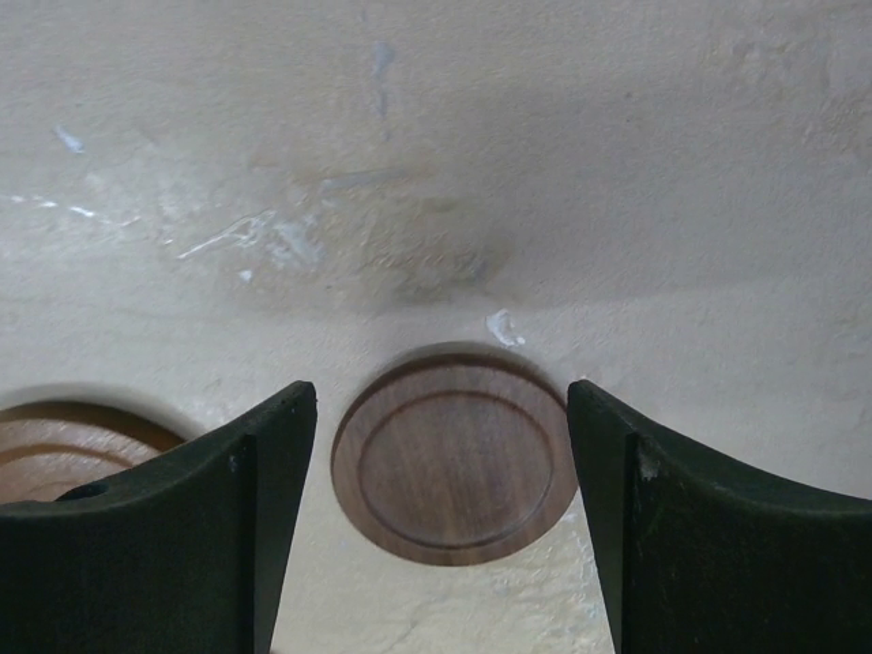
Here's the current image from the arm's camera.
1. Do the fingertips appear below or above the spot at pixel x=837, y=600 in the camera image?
In the camera image, the fingertips are above the spot at pixel x=837, y=600.
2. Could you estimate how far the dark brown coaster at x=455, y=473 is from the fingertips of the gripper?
Something like 5.9 centimeters.
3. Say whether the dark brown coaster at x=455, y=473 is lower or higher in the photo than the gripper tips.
The dark brown coaster at x=455, y=473 is lower in the photo.
